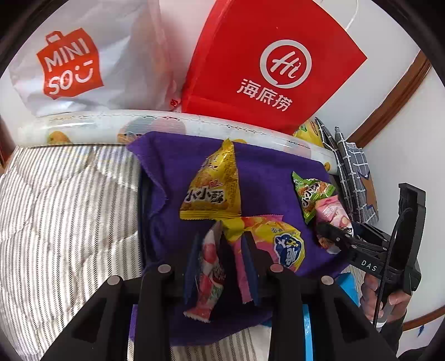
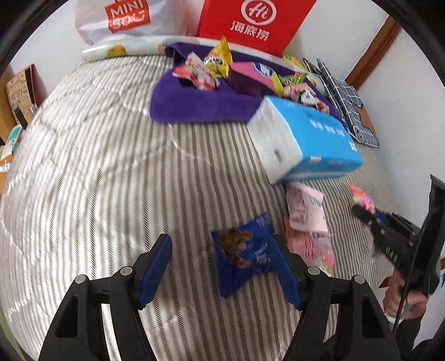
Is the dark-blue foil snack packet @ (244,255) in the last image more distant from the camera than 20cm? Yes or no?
No.

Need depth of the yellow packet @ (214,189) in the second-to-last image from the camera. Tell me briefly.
Roughly 17.2cm.

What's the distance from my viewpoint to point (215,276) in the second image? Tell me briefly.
About 12.4cm.

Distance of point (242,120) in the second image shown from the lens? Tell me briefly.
Roughly 20.0cm from the viewpoint.

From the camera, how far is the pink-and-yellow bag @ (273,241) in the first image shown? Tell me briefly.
Estimated at 13.8cm.

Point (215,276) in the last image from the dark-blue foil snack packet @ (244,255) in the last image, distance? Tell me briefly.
Best guess: 2.9cm.

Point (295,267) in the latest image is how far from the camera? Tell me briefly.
Somewhere near 7.5cm.

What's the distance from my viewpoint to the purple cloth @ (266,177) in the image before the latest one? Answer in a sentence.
The purple cloth @ (266,177) in the image before the latest one sits about 26.0cm away.

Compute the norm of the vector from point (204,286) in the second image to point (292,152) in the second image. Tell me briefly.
Around 13.6cm.

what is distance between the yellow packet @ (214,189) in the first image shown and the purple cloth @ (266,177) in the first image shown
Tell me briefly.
approx 12.0cm

